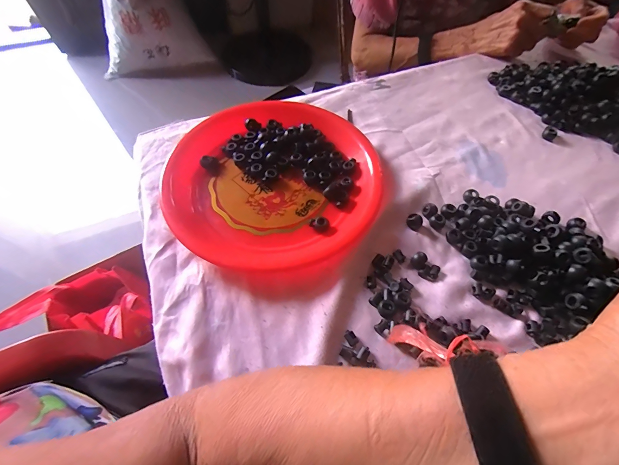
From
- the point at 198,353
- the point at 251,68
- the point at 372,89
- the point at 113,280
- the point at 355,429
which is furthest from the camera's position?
the point at 251,68

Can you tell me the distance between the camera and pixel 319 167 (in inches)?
15.29

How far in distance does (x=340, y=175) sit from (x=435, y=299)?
0.596 ft

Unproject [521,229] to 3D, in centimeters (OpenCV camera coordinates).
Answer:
(23.0, -0.3, 33.3)

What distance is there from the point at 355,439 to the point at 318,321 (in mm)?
151

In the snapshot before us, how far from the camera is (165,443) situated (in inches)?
6.46

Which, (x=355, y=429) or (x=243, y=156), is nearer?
(x=355, y=429)

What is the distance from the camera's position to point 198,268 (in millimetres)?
328

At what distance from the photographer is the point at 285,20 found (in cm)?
126.2

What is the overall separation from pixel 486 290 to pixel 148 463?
315mm

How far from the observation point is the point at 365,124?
0.448 meters

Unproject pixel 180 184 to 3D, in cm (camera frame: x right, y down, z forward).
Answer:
(-15.4, -5.8, 36.9)

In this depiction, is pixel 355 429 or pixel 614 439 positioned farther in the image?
pixel 355 429

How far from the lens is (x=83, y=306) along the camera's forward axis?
66.7cm

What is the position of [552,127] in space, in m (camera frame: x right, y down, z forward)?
(0.346, -0.150, 0.437)

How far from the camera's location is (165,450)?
0.161 meters

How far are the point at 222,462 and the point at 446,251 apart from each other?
0.288m

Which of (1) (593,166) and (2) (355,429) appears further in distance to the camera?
(1) (593,166)

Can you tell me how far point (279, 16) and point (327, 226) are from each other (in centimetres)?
123.1

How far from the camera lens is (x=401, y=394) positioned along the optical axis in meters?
0.151

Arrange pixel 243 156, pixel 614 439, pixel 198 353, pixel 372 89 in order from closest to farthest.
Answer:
pixel 614 439, pixel 198 353, pixel 243 156, pixel 372 89

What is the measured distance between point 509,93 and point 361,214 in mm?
351

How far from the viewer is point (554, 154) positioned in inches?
16.72
